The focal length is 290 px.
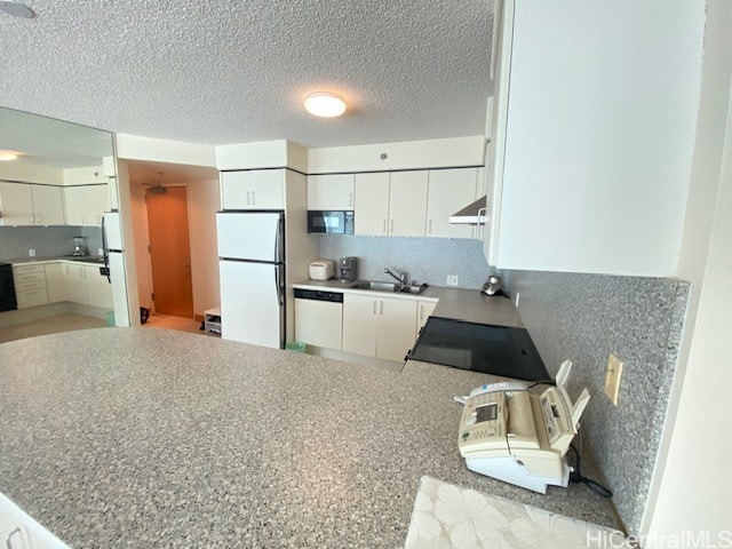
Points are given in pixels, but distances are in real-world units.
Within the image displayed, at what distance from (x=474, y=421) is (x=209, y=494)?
65cm

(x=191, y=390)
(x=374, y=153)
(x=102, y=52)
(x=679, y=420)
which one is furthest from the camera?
(x=374, y=153)

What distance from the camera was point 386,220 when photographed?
9.97ft

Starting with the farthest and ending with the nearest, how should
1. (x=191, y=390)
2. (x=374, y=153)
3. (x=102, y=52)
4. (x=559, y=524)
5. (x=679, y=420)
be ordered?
(x=374, y=153) → (x=102, y=52) → (x=191, y=390) → (x=559, y=524) → (x=679, y=420)

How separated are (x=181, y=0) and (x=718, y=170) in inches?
65.3

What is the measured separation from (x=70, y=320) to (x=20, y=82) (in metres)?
2.79

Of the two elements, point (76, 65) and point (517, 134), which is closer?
point (517, 134)

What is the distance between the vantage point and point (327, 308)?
310 centimetres

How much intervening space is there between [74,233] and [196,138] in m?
1.93

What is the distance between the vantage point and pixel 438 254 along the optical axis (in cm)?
324

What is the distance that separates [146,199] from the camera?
456 cm

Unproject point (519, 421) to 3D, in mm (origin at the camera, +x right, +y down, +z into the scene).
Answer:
(383, 366, 722)

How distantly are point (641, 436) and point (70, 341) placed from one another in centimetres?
221

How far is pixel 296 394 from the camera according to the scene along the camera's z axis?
1051 mm

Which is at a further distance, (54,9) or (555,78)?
(54,9)

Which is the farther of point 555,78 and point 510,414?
point 510,414

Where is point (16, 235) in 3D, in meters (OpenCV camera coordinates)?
(-3.67, -0.41, 3.04)

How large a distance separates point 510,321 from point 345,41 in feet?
6.41

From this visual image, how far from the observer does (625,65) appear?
19.9 inches

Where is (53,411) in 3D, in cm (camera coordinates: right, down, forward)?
(-99, 43, 92)

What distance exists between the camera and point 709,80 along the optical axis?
0.47m

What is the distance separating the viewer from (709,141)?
47cm

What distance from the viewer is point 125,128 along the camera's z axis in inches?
105
